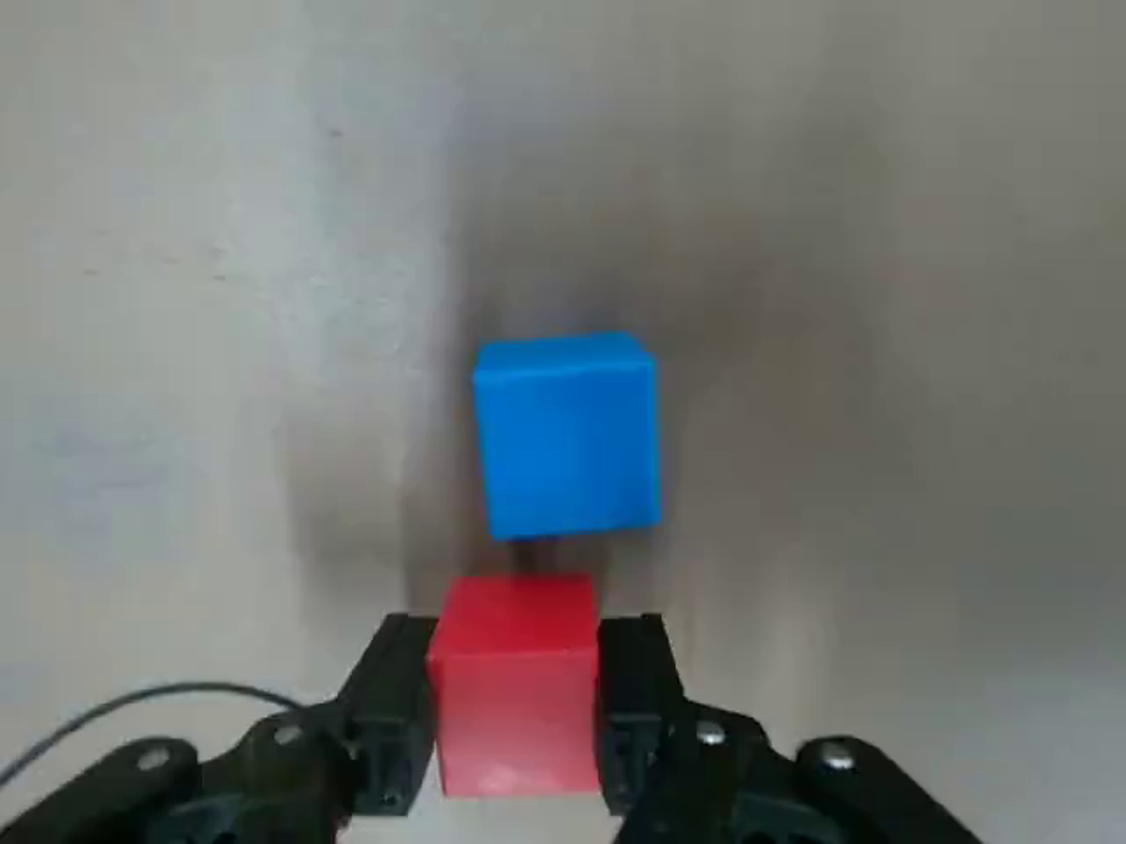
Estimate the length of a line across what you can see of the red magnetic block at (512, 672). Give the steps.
Actual span ≈ 4.6 cm
Edge pixels: (512, 575), (512, 793)
Span in pixels = 793 − 575 = 218 px
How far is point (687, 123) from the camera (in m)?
0.15
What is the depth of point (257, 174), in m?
0.14
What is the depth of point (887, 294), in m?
0.16
